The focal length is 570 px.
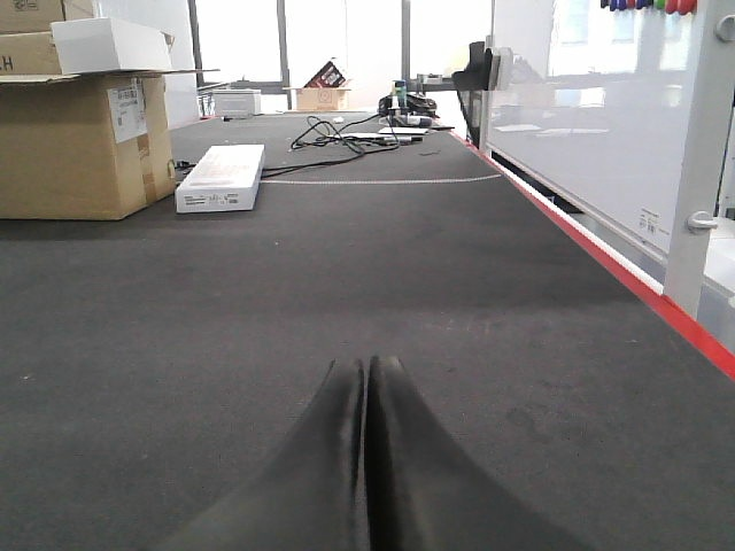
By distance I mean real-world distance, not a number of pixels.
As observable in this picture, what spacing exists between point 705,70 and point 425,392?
1.436 ft

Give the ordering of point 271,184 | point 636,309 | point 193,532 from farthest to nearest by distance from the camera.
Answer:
point 271,184 → point 636,309 → point 193,532

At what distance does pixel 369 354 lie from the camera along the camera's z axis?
0.534 meters

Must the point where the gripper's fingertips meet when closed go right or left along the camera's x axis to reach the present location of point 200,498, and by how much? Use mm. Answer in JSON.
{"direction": "left", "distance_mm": 105}

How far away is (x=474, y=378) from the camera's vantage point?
0.490 meters

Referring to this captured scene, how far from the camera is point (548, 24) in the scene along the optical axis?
116.1 cm

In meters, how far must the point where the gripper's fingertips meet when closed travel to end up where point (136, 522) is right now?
0.291

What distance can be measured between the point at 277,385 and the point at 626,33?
678 millimetres

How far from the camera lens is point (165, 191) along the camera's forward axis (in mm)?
1185

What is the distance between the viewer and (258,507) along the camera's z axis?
2.58 inches

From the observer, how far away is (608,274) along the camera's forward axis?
0.722 metres

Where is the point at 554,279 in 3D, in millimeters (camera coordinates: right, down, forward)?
(232, 28, 710)

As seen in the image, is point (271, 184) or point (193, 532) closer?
point (193, 532)

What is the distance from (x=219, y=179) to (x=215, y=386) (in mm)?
715

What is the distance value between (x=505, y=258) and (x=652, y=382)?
0.333m

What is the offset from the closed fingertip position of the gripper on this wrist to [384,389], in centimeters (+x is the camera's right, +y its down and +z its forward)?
(0.3, -0.7, -2.1)

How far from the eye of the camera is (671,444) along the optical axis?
1.314 ft

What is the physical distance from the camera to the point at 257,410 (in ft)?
1.479

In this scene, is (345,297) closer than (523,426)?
No

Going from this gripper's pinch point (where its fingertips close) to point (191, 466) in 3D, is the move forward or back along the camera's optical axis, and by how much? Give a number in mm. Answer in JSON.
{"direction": "forward", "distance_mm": 268}

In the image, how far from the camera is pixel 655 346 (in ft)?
1.766

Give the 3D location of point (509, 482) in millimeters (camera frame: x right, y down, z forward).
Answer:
(91, 146, 368)

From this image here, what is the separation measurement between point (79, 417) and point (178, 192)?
0.664 meters

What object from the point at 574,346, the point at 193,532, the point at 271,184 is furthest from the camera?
the point at 271,184

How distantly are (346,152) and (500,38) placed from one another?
555 mm

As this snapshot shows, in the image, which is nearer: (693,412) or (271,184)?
(693,412)

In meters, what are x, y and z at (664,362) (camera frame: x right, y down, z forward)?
(0.264, 0.094, 0.510)
